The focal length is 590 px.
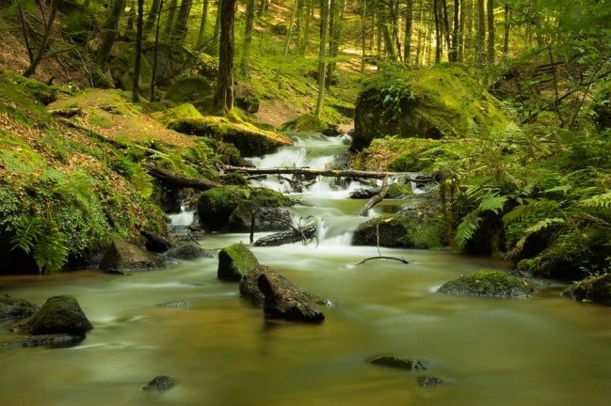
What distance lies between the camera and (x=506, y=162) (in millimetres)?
9730

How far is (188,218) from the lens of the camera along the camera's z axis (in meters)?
10.8

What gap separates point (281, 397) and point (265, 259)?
477 centimetres

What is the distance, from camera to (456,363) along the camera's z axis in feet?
14.4

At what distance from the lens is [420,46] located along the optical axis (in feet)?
128

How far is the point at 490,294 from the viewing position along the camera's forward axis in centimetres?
626

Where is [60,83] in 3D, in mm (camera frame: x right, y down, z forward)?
(-7210, -3541, 17531)

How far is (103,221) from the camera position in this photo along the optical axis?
781 centimetres

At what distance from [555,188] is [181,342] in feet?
17.3

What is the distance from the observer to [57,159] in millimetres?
8274

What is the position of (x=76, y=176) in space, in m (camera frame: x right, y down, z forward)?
(-2.95, -0.35, 7.69)

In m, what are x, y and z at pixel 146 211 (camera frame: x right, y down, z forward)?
(-2.39, 0.13, 8.94)

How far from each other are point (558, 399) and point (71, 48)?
16288 millimetres

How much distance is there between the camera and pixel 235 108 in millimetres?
17472

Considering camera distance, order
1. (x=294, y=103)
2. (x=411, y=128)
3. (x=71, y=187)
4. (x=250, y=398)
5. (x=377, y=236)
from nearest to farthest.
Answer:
(x=250, y=398) → (x=71, y=187) → (x=377, y=236) → (x=411, y=128) → (x=294, y=103)

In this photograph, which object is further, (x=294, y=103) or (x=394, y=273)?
(x=294, y=103)

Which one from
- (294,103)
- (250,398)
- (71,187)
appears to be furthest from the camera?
(294,103)

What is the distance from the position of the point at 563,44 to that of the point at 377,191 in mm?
6033

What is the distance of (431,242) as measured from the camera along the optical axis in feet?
30.9

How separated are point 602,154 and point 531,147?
155 centimetres

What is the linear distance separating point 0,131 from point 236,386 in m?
5.64

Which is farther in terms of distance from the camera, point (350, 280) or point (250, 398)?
point (350, 280)

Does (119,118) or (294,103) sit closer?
(119,118)
